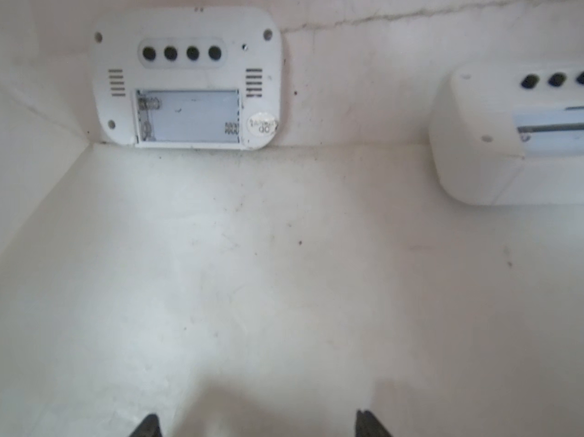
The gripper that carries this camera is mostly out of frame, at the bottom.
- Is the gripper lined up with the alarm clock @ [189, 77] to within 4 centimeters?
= Nope
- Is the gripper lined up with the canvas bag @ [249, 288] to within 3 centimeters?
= Yep
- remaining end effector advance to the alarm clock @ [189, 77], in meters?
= 0.117
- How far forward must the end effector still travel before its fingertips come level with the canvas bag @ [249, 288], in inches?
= 2.1
